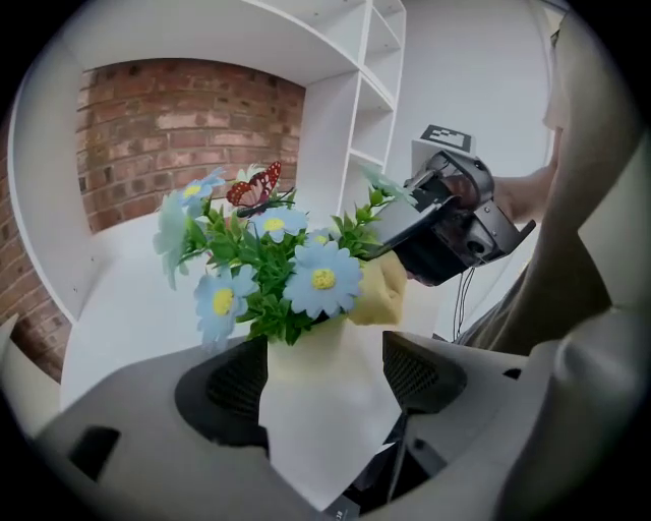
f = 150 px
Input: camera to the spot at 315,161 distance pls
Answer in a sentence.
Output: The depth is 47.8 cm.
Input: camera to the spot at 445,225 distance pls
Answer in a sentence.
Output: The depth is 13.7 cm.
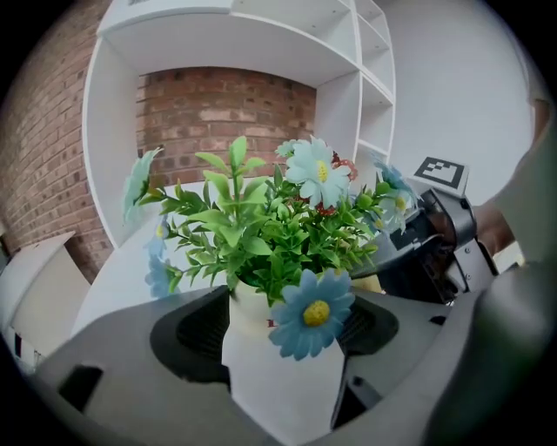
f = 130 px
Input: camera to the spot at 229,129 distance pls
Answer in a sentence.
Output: The depth is 44.5 cm.
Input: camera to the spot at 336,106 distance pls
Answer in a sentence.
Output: The depth is 37.3 cm.
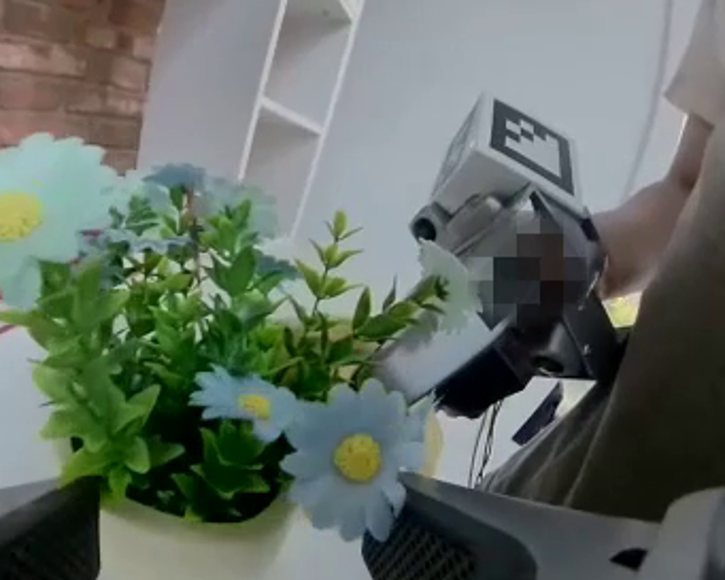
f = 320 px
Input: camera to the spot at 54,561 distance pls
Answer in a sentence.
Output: The depth is 3.0 cm.
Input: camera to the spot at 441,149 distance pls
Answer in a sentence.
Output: The depth is 90.5 cm.
